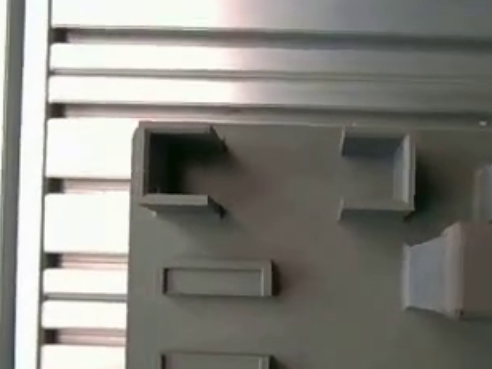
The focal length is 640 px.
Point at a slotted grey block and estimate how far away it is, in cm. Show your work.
Position in the image: (478, 270)
Endpoints: (471, 319), (474, 223)
Apparent size = sqrt((474 - 471)**2 + (319 - 223)**2) = 96 px
Real size ~ 2.8 cm
Distance from the camera = focal length * real size / apparent size = 640 * 2.8 / 96 = 18.7 cm
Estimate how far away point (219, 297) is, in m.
0.325
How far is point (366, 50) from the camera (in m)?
0.331
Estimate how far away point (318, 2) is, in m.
0.331
